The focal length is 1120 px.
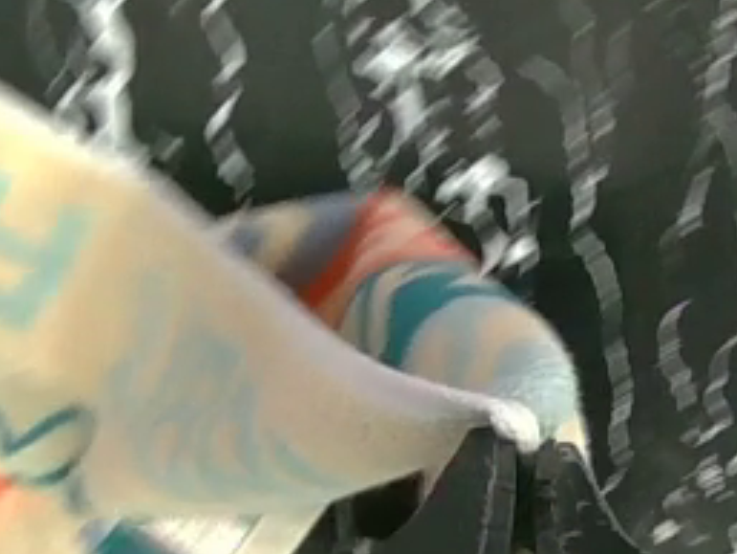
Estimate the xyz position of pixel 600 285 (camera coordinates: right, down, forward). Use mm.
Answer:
(88, 3, 414)

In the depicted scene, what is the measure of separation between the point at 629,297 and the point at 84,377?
20.5 centimetres

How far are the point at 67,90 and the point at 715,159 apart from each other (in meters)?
0.24

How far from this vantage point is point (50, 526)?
320 mm

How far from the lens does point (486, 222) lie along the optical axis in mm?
404

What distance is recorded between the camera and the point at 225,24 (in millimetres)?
388

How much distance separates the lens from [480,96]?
1.359 feet

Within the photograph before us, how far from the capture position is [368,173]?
39.3cm

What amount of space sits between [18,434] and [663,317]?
233 millimetres

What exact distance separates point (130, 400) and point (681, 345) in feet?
0.72

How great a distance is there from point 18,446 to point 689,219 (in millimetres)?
259

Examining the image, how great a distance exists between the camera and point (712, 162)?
443 millimetres

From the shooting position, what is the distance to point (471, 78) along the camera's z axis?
414 millimetres

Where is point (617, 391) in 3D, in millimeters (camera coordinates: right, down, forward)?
(93, 43, 407)

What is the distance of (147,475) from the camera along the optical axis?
29.7 cm

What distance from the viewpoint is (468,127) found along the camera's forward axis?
16.13 inches

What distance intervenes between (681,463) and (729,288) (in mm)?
75

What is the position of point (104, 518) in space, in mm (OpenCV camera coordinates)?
(-72, 67, 322)
